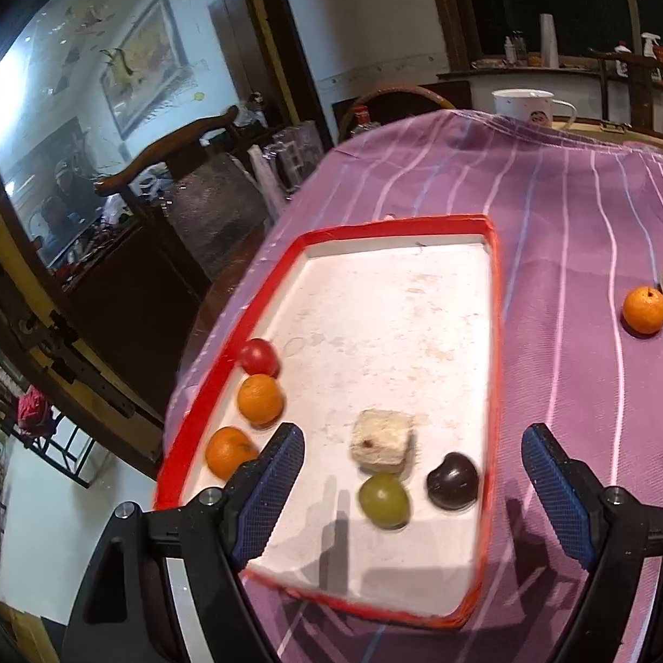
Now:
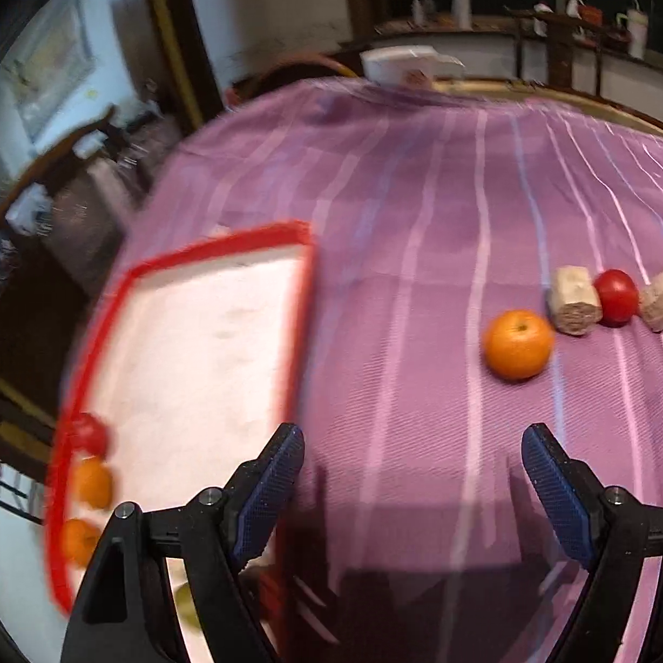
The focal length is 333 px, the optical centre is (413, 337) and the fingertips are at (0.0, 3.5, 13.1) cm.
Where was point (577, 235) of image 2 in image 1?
out of view
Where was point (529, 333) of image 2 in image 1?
[654, 299]
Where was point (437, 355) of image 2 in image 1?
[590, 315]
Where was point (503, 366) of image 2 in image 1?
[637, 322]
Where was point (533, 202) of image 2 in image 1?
[641, 224]
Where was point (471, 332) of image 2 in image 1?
[611, 303]
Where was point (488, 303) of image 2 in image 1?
[619, 288]
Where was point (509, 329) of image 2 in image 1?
[640, 295]
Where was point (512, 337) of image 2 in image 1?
[643, 300]
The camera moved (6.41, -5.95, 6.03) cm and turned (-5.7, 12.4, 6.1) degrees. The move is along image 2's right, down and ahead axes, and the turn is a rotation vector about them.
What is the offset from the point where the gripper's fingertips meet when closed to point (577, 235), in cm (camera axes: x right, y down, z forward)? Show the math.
Same point in image 1: out of view, so can't triangulate
Depth by eye ≈ 22.1 cm
Right of the camera ≈ 12.4 cm
Down from the camera ≈ -7.7 cm
Offset = (right, down, depth) − fingertips = (12.4, -7.7, 22.1) − (0.0, 3.5, 13.1) = (12.4, -11.2, 9.0) cm
If I closed now, would that point be between the fingertips? no
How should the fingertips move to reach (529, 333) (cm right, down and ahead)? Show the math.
Same point in image 1: (654, 299)
Lens distortion: too large to triangulate
Depth by eye ≈ 15.3 cm
Right of the camera ≈ 5.6 cm
Down from the camera ≈ -0.2 cm
Offset = (right, down, depth) − fingertips = (5.6, -0.2, 15.3) − (0.0, 3.5, 13.1) = (5.6, -3.7, 2.2) cm
If I closed now, would that point be between the fingertips? no
